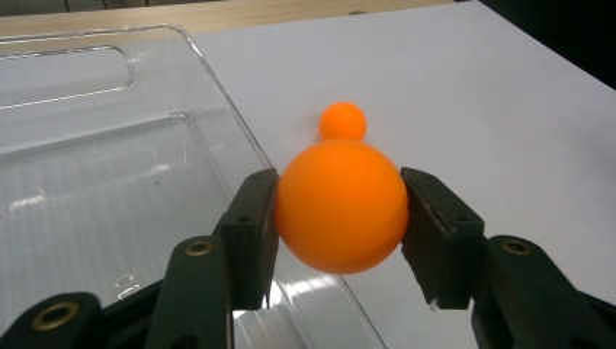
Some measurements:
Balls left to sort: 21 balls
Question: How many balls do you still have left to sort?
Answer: There are 21 balls left to sort.

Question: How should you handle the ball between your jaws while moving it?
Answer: Keep a steady, gentle grip so it neither slips out nor gets crushed.

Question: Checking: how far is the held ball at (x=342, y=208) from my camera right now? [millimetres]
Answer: Approximately 72 mm.

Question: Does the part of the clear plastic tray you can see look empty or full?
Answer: The visible part of the tray looks empty.

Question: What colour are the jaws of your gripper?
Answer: Black

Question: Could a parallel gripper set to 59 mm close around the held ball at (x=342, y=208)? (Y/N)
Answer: Y

